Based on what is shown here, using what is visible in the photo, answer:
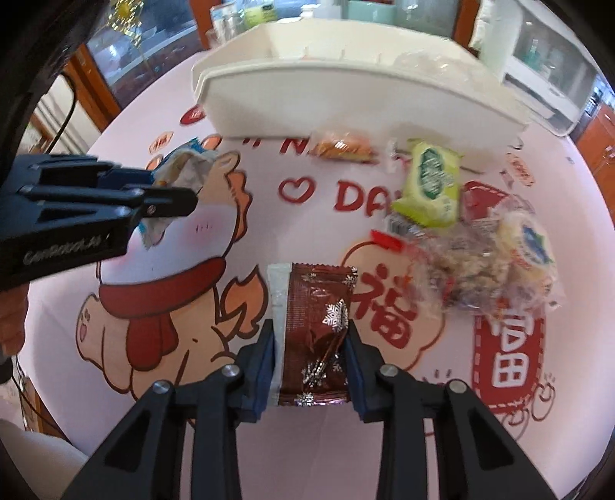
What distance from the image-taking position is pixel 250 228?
16.7 centimetres

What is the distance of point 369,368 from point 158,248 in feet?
0.59

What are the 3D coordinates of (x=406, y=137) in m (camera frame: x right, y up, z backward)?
(0.084, 0.108, -0.167)

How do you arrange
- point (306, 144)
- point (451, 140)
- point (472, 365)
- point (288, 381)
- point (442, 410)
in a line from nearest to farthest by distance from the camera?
point (442, 410) → point (288, 381) → point (472, 365) → point (451, 140) → point (306, 144)

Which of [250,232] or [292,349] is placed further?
[250,232]

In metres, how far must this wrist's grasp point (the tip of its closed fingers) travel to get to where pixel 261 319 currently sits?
0.03

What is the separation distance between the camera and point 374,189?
0.572 ft

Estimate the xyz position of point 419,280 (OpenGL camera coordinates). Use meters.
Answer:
(0.075, -0.011, -0.145)

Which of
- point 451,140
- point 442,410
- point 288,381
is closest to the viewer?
point 442,410

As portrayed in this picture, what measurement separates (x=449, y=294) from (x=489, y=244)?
0.05 m

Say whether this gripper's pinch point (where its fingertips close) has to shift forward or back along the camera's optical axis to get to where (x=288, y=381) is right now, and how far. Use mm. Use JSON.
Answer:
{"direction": "back", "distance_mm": 31}

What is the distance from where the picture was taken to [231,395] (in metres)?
0.07

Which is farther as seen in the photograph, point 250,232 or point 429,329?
point 250,232

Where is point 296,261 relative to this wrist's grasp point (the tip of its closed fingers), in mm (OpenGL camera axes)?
(-9, 39, -26)

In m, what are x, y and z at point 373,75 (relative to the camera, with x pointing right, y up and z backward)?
(0.044, 0.130, -0.118)

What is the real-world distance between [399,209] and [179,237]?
0.17m

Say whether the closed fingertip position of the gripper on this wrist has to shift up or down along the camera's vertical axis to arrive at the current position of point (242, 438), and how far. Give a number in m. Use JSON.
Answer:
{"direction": "down", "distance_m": 0.074}

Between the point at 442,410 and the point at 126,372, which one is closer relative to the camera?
the point at 442,410

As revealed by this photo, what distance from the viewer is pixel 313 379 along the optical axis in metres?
0.10

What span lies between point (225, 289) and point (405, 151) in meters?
0.19

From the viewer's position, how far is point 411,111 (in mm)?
140

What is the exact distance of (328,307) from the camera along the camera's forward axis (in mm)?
106

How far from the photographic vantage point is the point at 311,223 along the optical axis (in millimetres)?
166

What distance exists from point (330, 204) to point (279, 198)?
0.130ft

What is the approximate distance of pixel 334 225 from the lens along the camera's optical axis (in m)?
0.16

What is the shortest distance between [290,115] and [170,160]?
110mm

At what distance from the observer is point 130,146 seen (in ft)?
0.78
